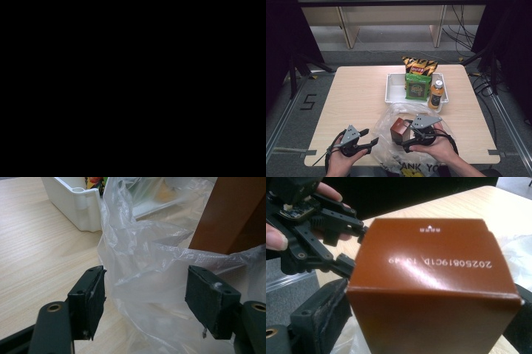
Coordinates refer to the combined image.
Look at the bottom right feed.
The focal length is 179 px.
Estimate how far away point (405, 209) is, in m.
0.519
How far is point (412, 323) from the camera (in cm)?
6.5
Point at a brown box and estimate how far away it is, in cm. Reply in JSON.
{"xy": [433, 284], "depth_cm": 5.7}
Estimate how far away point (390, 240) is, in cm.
6.2
